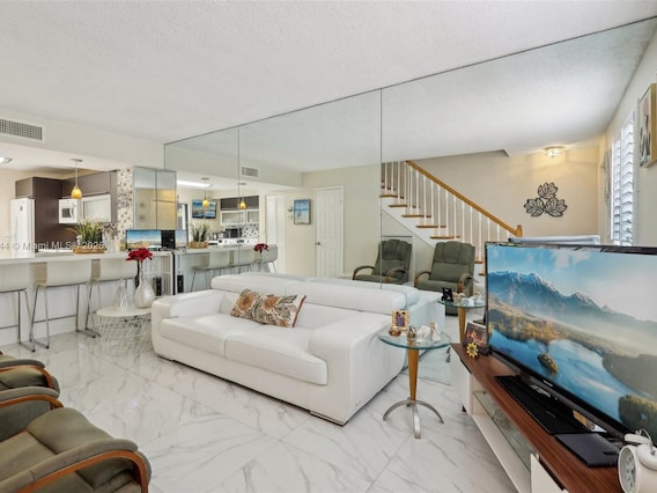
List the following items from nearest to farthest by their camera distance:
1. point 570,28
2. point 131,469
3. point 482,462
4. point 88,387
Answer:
1. point 131,469
2. point 482,462
3. point 570,28
4. point 88,387

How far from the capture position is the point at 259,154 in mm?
4451

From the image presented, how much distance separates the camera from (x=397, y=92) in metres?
3.36

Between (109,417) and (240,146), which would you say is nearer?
(109,417)

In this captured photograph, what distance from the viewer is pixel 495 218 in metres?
3.79

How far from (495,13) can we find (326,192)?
2.16 m

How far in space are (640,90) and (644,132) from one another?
1.55 feet

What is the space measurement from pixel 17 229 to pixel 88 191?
1687 mm

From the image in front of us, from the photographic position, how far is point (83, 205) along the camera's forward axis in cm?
661

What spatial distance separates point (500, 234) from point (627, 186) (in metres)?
1.13

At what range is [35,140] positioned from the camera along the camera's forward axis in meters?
4.15

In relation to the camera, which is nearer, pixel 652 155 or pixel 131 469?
pixel 131 469

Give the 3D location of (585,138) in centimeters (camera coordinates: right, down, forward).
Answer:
(249, -105, 338)

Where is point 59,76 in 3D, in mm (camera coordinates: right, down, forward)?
(-2374, -1496, 3055)

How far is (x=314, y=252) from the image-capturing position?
3.92 meters

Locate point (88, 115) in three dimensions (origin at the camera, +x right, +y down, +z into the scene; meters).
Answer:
(-2.82, -1.55, 4.08)

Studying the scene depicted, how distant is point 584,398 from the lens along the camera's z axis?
1.31 m

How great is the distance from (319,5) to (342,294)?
2.21 metres

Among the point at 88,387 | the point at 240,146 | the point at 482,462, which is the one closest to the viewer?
the point at 482,462

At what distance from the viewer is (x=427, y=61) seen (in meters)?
2.84

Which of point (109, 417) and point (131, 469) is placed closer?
point (131, 469)

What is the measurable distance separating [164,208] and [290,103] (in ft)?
10.1

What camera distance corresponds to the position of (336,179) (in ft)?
12.5
